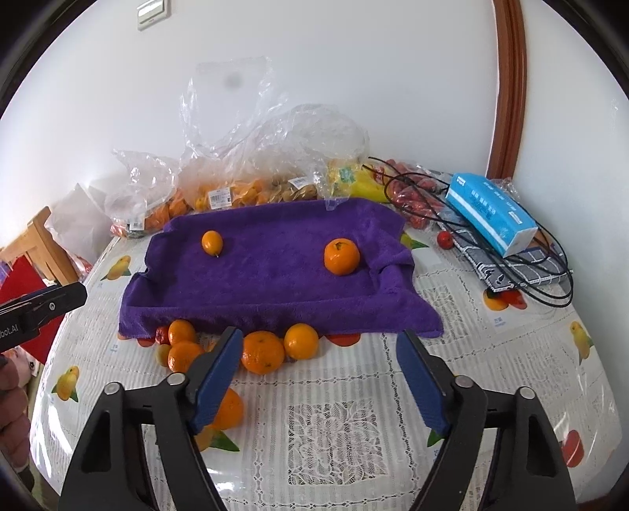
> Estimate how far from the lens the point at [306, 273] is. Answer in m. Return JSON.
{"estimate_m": 0.306}
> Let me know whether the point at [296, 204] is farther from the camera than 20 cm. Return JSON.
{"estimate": true}
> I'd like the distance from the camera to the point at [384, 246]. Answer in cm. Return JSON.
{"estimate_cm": 28.4}
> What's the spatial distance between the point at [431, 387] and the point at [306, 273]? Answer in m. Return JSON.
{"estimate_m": 0.245}
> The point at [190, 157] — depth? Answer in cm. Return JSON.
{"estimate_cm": 25.8}
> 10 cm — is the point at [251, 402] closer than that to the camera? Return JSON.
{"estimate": false}
